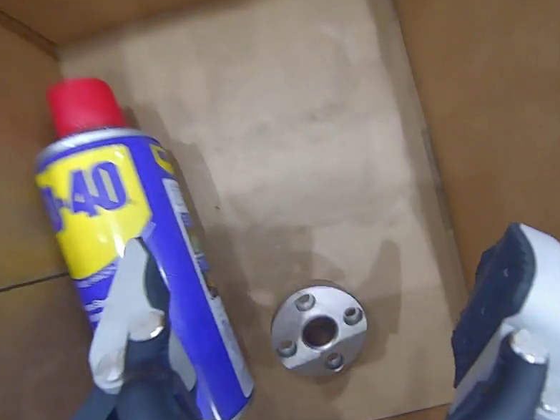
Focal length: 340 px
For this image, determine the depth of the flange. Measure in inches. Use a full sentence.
From the lens, the flange is about 8.4 inches away.
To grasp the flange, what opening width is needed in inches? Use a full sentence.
The real width of the flange is roughly 2.4 inches.
